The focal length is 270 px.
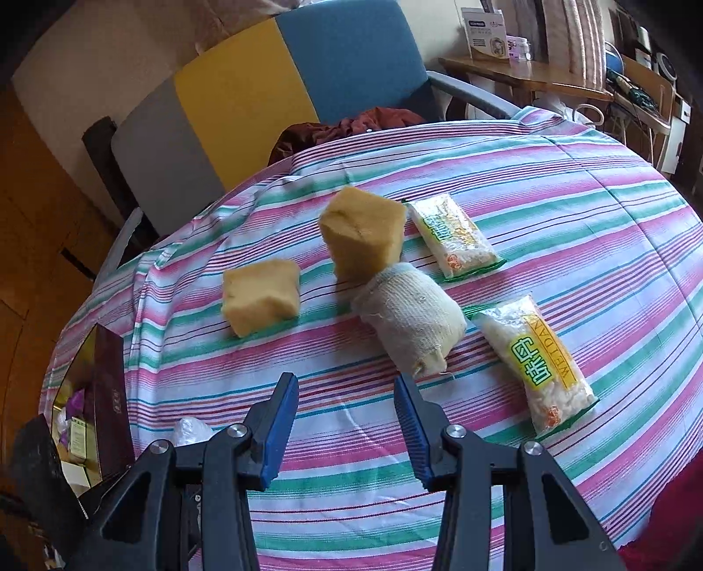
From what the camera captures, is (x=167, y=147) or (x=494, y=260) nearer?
(x=494, y=260)

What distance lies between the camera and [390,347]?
17.0 centimetres

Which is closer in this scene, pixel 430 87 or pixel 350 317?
pixel 350 317

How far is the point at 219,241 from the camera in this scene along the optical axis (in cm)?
33.7

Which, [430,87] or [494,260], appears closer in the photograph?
[494,260]

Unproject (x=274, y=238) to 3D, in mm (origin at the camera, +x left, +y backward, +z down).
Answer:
(84, -302, -80)

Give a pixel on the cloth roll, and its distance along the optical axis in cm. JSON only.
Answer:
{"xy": [409, 317], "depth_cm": 16.1}

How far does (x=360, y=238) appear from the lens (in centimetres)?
17.2

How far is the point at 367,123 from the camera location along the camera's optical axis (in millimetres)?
424

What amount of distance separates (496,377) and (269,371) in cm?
17.5

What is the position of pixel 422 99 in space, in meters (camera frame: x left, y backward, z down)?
(-0.236, -0.630, -0.644)

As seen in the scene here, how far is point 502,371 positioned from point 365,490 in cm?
12.2

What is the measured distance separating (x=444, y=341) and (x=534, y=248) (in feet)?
0.465

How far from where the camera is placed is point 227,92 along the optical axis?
0.566m

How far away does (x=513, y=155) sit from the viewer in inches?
10.70

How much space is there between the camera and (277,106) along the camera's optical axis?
2.047 feet

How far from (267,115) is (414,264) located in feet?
2.437

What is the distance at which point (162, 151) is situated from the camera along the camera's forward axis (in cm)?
65.6
